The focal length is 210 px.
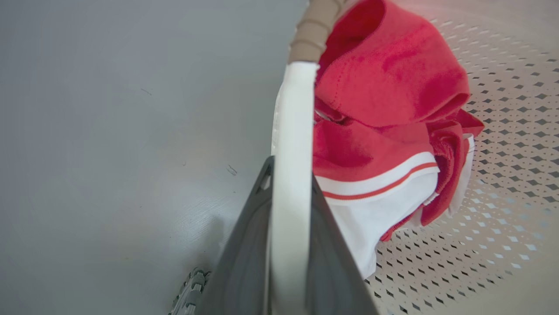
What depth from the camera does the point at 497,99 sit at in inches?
8.23

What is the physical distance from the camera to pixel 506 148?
20.9 cm

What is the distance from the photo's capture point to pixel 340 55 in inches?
4.64

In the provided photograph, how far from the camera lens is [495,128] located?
0.217 metres

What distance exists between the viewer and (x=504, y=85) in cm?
20.0

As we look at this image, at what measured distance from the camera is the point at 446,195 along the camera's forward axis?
190 mm

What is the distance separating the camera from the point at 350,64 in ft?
0.391
